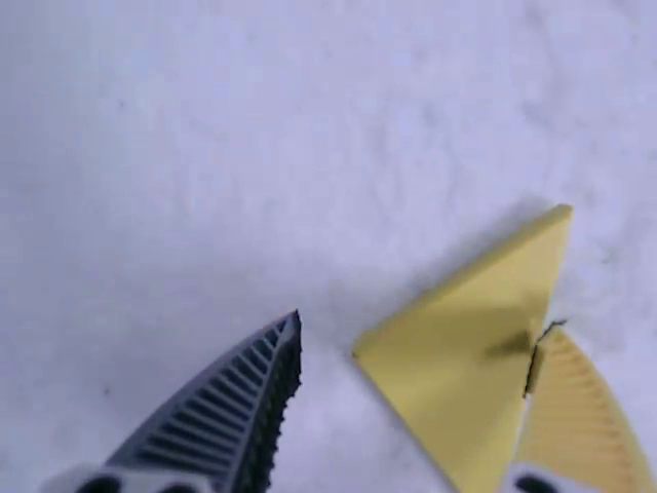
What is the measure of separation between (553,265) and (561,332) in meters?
0.017

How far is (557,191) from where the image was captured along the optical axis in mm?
122

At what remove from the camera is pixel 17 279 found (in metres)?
0.136

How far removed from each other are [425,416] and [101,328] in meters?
0.097

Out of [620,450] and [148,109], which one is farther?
[148,109]

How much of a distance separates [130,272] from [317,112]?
7.0cm

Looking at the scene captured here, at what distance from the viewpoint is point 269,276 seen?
132 millimetres

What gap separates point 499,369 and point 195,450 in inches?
3.19

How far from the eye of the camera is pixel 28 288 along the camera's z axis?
136mm

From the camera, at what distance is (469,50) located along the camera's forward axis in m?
0.116

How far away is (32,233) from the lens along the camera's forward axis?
13.3cm

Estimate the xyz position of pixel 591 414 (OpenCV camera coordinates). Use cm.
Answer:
(5.3, 3.4, 9.4)

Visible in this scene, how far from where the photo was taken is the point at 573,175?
0.121 metres

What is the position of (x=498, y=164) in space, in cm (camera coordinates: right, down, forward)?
(4.4, -2.1, 12.2)

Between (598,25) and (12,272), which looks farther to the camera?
(12,272)

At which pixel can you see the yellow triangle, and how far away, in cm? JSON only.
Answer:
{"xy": [468, 375], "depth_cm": 12.5}

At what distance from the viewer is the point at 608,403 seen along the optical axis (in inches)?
3.84
